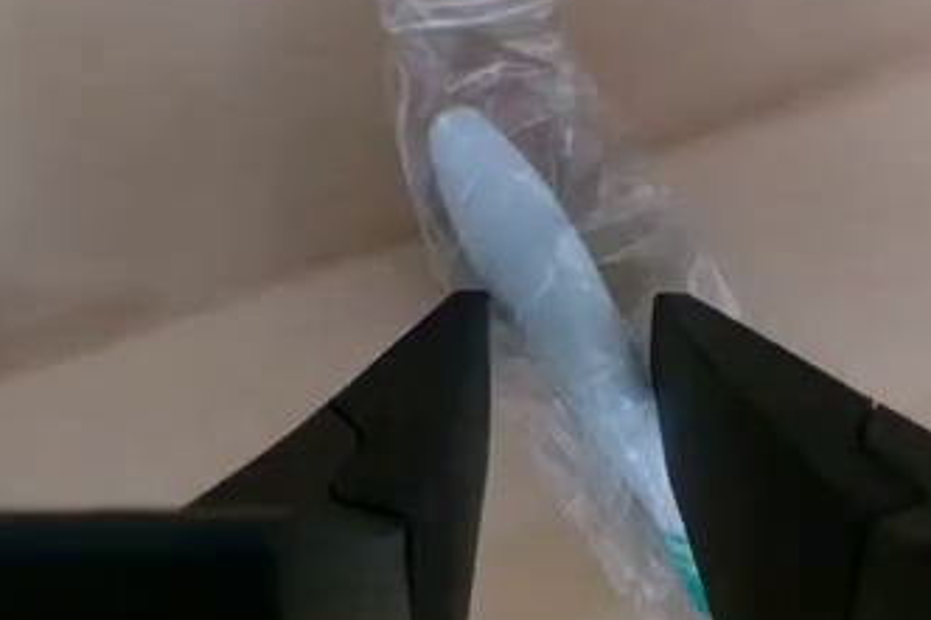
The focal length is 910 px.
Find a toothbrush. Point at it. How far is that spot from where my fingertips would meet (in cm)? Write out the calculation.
Where the fingertips would meet: at (576, 341), depth ≈ 11.0 cm
Toothbrush: at (525, 253), depth ≈ 10.6 cm
Forward = object depth − fingertip depth = 10.6 − 11.0 = -0.4 cm
Right of the fingertips ≈ -0.6 cm
Down from the fingertips ≈ -1.1 cm
Straight-line distance = √(forward² + right² + down²) = √((-0.4)² + (-0.6)² + (-1.1)²) = 1.3 cm
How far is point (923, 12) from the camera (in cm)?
11.1
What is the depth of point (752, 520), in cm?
7.5
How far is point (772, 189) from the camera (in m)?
0.119
